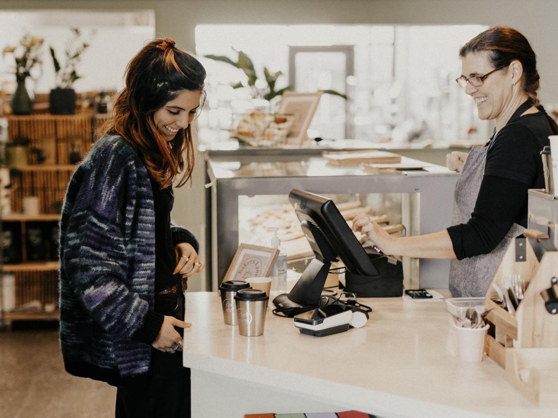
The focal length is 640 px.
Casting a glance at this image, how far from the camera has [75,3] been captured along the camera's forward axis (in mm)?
5046

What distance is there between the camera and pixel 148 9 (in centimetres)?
514

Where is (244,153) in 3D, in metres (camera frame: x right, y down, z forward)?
(-0.19, -0.31, 3.58)

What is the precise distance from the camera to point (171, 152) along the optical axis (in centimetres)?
188

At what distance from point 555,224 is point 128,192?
1.09 m

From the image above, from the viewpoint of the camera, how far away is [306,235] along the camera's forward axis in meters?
2.01

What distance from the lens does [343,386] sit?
1412 mm

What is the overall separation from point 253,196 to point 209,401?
0.85 m

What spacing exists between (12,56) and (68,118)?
3836 millimetres

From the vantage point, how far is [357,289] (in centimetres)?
215

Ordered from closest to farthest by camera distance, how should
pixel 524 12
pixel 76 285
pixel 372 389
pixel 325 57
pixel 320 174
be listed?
pixel 372 389
pixel 76 285
pixel 320 174
pixel 524 12
pixel 325 57

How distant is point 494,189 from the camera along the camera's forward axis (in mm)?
1912

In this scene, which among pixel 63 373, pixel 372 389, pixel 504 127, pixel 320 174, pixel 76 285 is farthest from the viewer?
pixel 63 373

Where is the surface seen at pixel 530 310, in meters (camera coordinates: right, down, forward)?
(0.54, 0.22, 1.39)

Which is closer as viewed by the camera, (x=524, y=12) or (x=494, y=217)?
(x=494, y=217)

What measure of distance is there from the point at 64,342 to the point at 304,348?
2.27ft

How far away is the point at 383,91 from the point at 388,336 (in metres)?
8.73

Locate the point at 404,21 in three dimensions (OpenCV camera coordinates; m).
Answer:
(1.03, -1.54, 5.26)

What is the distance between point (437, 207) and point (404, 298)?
0.46 m

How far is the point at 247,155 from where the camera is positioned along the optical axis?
3597 millimetres

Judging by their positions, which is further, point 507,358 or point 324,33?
point 324,33

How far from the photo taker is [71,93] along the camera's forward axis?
5.28 meters

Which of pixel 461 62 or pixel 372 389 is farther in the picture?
pixel 461 62
